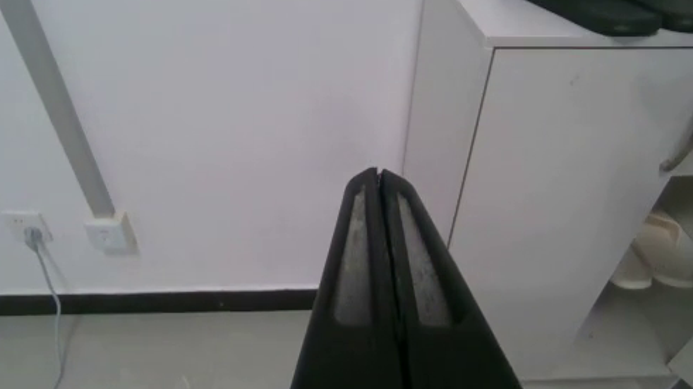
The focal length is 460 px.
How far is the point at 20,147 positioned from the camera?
818 millimetres

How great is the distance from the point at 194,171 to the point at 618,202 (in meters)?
0.708

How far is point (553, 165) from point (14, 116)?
0.862 meters

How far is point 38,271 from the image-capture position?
101.1cm

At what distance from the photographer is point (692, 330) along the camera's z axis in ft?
2.818

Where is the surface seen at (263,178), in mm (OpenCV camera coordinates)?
(-164, -31, 898)

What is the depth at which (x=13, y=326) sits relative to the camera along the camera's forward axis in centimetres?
106.9

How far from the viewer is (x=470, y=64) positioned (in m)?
0.497

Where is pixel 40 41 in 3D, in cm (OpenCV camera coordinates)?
(-47.9, -24.0, 70.8)

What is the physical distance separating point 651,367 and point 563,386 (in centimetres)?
19.8

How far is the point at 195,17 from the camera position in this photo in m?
0.710

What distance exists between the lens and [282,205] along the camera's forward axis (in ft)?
3.083

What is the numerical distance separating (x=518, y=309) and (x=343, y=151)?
41.2 centimetres

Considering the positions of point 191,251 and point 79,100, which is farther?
point 191,251

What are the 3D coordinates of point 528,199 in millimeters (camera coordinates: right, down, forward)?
(231, 7, 585)

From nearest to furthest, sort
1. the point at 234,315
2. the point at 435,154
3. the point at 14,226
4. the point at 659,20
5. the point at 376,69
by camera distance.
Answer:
the point at 659,20 < the point at 435,154 < the point at 376,69 < the point at 14,226 < the point at 234,315

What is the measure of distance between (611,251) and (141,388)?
961mm

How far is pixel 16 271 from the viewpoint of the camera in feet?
3.300

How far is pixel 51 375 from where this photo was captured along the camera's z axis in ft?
3.260

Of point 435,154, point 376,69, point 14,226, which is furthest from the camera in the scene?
point 14,226

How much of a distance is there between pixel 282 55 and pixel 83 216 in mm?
535

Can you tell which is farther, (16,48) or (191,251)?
(191,251)
